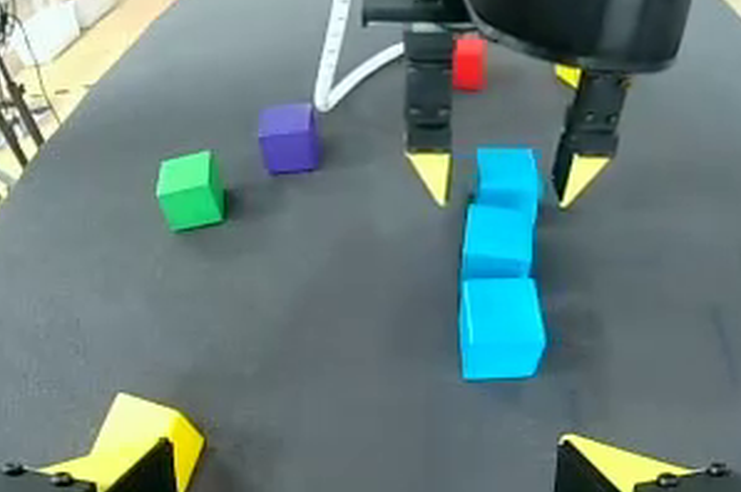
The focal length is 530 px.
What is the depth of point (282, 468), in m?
0.192
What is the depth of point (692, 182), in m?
0.284
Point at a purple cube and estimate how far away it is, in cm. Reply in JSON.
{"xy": [287, 127], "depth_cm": 28.9}
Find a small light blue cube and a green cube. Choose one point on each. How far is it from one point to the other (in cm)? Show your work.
Small light blue cube: at (503, 326), depth ≈ 19.4 cm
Green cube: at (187, 180), depth ≈ 26.6 cm
Difference in the image plane ≈ 16.4 cm
Depth difference = 26.6 - 19.4 = 7.2 cm
Straight-line distance = sqrt(difference in the image plane^2 + depth difference^2) = sqrt(16.4^2 + 7.2^2) = 17.9 cm
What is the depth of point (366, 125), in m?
0.336
